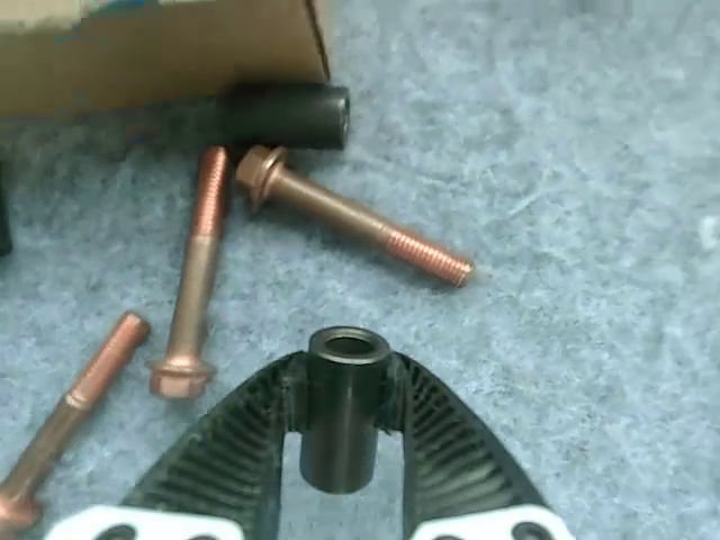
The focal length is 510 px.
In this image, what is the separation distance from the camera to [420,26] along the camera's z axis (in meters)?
0.160

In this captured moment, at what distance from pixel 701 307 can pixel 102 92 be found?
0.619 ft

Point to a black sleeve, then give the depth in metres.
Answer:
(341, 433), 0.107 metres

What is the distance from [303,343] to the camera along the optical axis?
6.17 inches

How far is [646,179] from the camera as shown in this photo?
0.153 m

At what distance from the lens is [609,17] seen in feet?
0.514

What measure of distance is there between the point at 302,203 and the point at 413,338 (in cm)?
5.3

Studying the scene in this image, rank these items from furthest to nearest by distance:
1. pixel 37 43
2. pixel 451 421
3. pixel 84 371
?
pixel 84 371 → pixel 37 43 → pixel 451 421

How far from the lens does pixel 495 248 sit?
0.155 m

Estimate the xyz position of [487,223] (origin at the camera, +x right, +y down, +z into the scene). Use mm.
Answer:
(35, -14, 155)

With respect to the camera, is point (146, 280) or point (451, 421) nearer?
point (451, 421)

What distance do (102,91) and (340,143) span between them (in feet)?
0.237

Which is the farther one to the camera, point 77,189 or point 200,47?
point 77,189

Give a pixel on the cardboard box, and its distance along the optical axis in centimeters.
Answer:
(158, 56), 13.4 centimeters

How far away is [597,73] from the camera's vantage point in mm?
156

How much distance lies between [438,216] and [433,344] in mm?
39

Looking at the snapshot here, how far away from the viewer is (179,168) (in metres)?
0.163

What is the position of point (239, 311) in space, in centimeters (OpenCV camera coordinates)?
(-4.2, 1.3, 15.9)

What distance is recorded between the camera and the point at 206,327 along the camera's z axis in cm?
15.6
